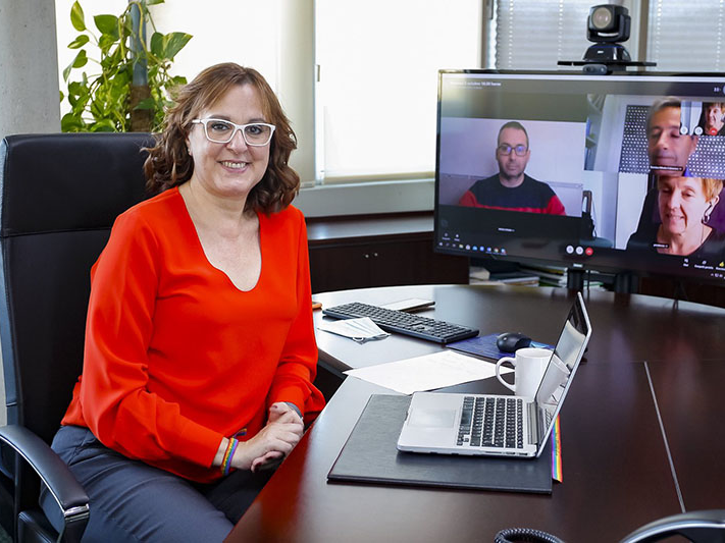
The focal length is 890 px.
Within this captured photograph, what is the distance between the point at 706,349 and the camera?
2.05 m

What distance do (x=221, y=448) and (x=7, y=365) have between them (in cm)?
46

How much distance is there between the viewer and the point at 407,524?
119cm

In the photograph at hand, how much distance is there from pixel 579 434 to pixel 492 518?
1.23 ft

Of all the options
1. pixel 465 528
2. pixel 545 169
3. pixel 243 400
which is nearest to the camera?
pixel 465 528

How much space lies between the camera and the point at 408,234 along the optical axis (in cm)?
359

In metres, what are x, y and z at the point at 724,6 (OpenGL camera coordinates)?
(1.69, 1.24, -4.15)

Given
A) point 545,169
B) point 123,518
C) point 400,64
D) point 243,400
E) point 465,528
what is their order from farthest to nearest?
point 400,64 → point 545,169 → point 243,400 → point 123,518 → point 465,528

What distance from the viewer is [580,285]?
106 inches

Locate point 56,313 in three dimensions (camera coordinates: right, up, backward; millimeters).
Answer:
(-605, -83, -1769)

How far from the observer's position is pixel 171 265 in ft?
5.69

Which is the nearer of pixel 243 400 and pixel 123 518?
pixel 123 518

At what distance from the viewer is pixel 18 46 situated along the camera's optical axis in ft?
8.51

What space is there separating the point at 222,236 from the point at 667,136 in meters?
1.25

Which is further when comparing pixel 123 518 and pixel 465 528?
pixel 123 518

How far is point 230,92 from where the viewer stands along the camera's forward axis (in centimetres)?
183

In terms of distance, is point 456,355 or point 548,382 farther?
point 456,355

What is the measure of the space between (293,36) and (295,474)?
273 cm

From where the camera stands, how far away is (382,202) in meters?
4.10

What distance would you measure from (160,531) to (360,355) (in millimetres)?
667

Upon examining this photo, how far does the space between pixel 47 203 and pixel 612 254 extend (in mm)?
1529

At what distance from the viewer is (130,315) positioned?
5.48ft

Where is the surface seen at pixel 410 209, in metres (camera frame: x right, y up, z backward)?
(0.22, 0.29, -4.18)
